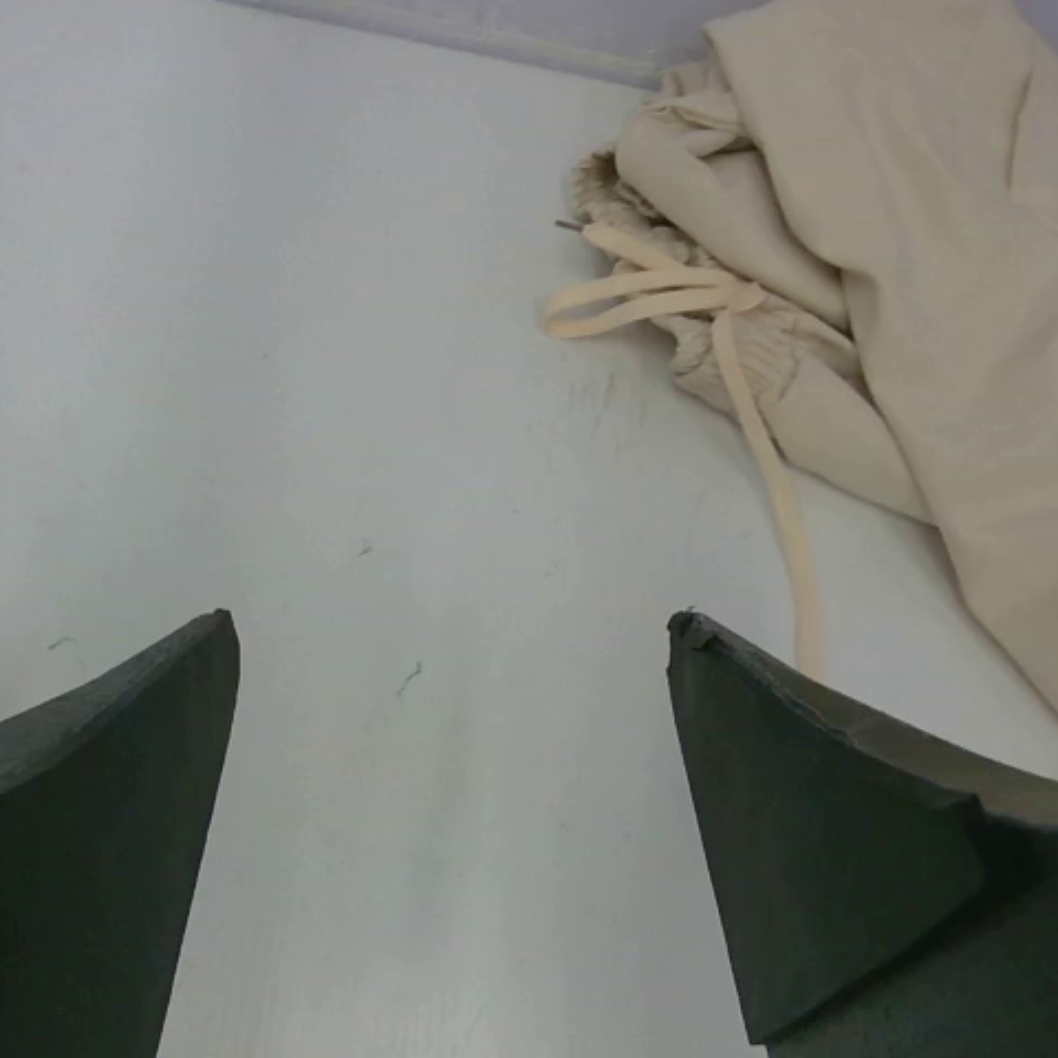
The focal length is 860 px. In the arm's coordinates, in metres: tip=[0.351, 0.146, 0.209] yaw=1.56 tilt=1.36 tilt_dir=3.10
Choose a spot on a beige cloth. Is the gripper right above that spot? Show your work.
Beige cloth: pixel (895, 164)
Going straight down, the gripper lands at: (368, 810)
Error right in the image ≈ 0.237 m
Error up in the image ≈ 0.297 m
Image right, in the arm's axes = (cos(yaw), sin(yaw)) = (cos(1.56), sin(1.56)) = (0.011, 1.000)
Image up, in the arm's axes = (-sin(yaw), cos(yaw)) = (-1.000, 0.011)
Move = error right * image right + error up * image up = 0.237 * (0.011, 1.000) + 0.297 * (-1.000, 0.011) = (-0.294, 0.240) m
Goal = tip + move = (0.351, 0.146) + (-0.294, 0.240) = (0.057, 0.386) m
Length of the move = sqrt((-0.294)^2 + 0.240^2) = 0.380 m
Lined up (within 0.02 m)? 0.380 >= 0.02, so no
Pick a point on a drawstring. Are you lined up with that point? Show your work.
Drawstring: pixel (671, 287)
Going straight down, the gripper lands at: (368, 810)
Error right in the image ≈ 0.133 m
Error up in the image ≈ 0.245 m
Image right, in the arm's axes = (cos(yaw), sin(yaw)) = (cos(1.56), sin(1.56)) = (0.011, 1.000)
Image up, in the arm's axes = (-sin(yaw), cos(yaw)) = (-1.000, 0.011)
Move = error right * image right + error up * image up = 0.133 * (0.011, 1.000) + 0.245 * (-1.000, 0.011) = (-0.244, 0.136) m
Goal = tip + move = (0.351, 0.146) + (-0.244, 0.136) = (0.107, 0.282) m
Length of the move = sqrt((-0.244)^2 + 0.136^2) = 0.279 m
Lined up (within 0.02 m)? 0.279 >= 0.02, so no
